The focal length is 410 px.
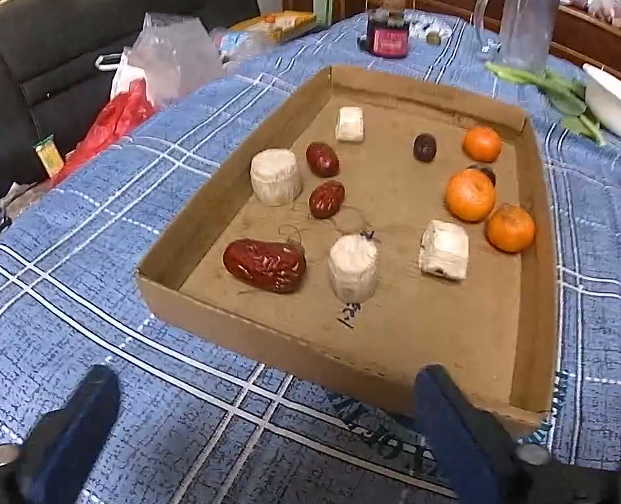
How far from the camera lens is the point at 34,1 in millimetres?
734

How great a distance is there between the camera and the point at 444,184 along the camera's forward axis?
30.3cm

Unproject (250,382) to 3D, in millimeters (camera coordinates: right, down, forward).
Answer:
(-29, 64, 189)

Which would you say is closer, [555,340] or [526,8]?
[555,340]

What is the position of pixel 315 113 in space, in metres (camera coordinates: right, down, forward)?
(0.007, -0.131, 0.372)

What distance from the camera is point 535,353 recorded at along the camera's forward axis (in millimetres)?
183

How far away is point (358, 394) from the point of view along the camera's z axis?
180 mm

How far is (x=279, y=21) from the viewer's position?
1229 mm

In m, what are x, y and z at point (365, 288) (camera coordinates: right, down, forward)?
(0.029, 0.019, 0.213)

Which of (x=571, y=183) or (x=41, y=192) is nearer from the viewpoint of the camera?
(x=571, y=183)

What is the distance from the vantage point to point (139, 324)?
8.17 inches

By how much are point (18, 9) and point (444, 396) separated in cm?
119.5

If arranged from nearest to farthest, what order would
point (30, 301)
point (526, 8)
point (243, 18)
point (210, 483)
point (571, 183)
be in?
point (210, 483) → point (30, 301) → point (571, 183) → point (526, 8) → point (243, 18)

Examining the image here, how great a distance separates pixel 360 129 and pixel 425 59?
0.925 ft

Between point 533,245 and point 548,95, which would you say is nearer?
point 533,245

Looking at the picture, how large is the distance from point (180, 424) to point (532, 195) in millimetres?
278

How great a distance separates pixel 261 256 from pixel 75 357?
114mm

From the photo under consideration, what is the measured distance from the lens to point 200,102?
0.38 metres

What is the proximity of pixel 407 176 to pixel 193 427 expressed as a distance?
235 mm

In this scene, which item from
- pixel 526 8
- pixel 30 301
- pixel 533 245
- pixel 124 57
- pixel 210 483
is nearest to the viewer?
pixel 210 483

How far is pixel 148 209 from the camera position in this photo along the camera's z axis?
269mm

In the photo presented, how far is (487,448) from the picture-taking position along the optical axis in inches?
2.83

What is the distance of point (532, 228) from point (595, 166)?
0.21m
